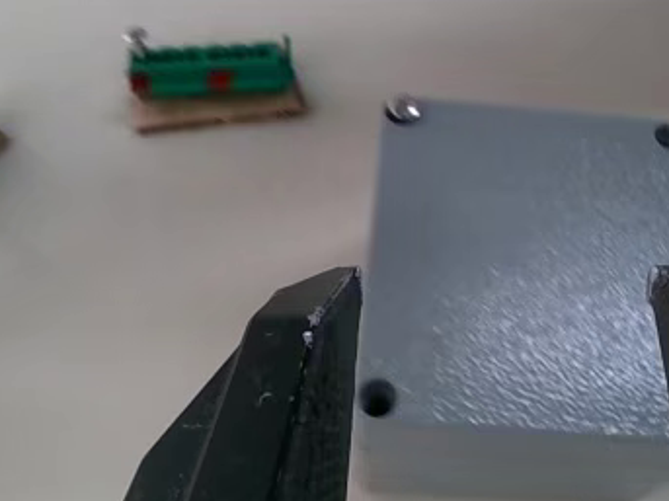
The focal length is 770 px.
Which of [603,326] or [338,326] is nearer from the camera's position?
[338,326]

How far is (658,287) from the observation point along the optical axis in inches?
3.76

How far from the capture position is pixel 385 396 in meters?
0.140

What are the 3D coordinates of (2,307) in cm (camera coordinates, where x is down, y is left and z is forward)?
(1.5, 8.7, 21.5)

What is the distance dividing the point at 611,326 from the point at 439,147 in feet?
0.173

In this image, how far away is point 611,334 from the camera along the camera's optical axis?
0.483 feet

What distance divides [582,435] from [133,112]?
0.541 ft

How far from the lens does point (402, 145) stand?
0.166m

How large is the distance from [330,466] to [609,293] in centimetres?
9.5

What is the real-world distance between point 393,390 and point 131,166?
0.425 ft

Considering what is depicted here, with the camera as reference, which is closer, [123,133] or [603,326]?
[603,326]

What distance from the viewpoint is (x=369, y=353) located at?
0.470 feet

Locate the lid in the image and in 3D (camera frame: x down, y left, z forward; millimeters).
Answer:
(531, 260), at (2, -41, 156)

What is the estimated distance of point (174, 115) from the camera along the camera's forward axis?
0.238m

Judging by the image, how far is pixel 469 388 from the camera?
0.142 meters

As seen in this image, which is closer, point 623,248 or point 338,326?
point 338,326

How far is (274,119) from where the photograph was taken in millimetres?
242

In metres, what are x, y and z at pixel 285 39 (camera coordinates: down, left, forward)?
(-0.064, 0.014, 0.234)
